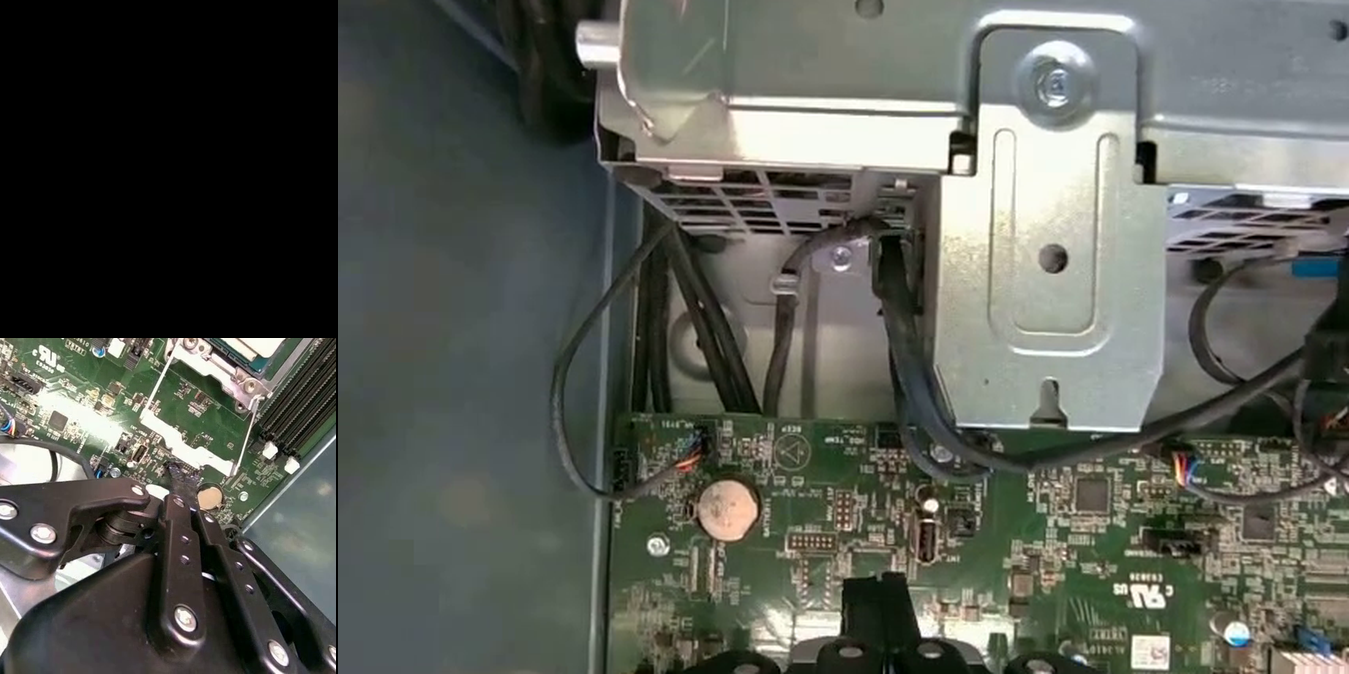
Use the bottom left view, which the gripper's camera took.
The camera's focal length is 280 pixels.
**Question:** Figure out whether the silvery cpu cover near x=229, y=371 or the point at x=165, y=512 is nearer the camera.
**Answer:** the point at x=165, y=512

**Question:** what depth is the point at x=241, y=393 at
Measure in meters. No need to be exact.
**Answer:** 0.18 meters

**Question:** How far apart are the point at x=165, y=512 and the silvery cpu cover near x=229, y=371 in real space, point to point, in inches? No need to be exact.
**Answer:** 4 inches

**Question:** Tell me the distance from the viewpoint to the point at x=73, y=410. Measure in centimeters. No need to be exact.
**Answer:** 18 centimeters

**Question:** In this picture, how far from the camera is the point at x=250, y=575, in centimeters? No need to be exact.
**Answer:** 9 centimeters

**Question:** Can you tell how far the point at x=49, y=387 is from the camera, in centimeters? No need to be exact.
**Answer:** 17 centimeters

